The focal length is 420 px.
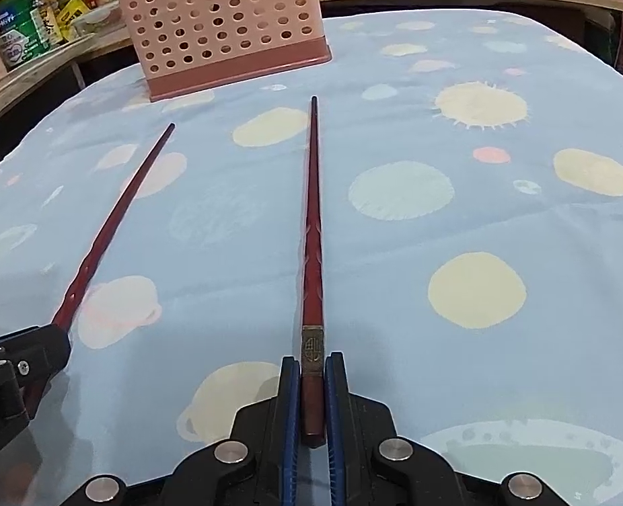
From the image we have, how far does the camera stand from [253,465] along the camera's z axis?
0.239ft

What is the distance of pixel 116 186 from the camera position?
0.252 metres

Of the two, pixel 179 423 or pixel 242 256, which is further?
pixel 242 256

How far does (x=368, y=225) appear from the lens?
17.7 centimetres

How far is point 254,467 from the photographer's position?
0.073m

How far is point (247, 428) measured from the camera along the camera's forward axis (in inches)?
3.40

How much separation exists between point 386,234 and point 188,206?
10.7cm

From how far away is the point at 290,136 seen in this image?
0.825 ft

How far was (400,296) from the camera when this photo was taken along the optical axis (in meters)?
0.145

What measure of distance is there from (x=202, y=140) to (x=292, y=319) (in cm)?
17.4

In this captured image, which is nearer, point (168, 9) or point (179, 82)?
point (168, 9)

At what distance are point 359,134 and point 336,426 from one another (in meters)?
0.187

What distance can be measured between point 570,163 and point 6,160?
53.4 centimetres

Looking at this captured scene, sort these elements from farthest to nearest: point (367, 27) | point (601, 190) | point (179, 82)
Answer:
point (367, 27) > point (179, 82) > point (601, 190)

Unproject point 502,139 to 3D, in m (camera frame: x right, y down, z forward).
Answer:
(0.106, -0.064, 0.210)

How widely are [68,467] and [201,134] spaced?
0.230m

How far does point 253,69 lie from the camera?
360mm

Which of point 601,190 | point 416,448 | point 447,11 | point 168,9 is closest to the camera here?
point 416,448

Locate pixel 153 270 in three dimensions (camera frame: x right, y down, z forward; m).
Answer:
(-0.072, 0.008, 0.182)

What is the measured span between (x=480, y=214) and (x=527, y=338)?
65mm

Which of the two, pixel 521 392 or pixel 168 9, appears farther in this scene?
pixel 168 9

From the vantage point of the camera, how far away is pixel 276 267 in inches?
6.64

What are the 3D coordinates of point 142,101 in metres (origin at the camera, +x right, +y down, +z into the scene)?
(-0.174, -0.158, 0.386)
